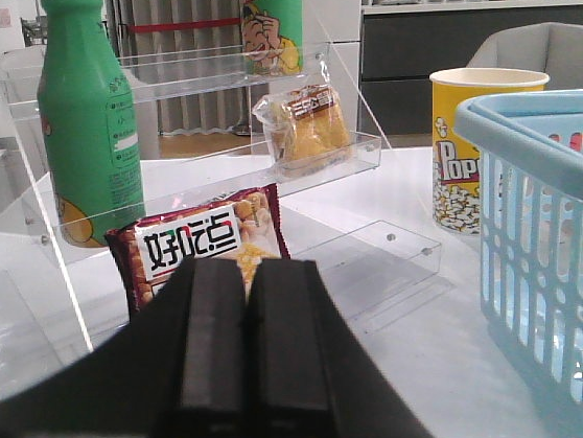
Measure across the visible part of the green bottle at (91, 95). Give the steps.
Real size ≈ 6.3 cm
Endpoints: (38, 103), (130, 90)
Size in pixels = √((130 - 38)² + (103 - 90)²) = 93 px
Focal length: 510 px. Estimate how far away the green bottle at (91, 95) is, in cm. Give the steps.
Depth = focal length · real size / size in pixels = 510 · 6.3 / 93 = 34.5 cm
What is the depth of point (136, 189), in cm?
38.9
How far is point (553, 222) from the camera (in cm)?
29.7
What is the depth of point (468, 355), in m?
0.403
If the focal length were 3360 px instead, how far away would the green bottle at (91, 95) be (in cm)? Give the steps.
Depth = focal length · real size / size in pixels = 3360 · 6.3 / 93 = 227.6 cm
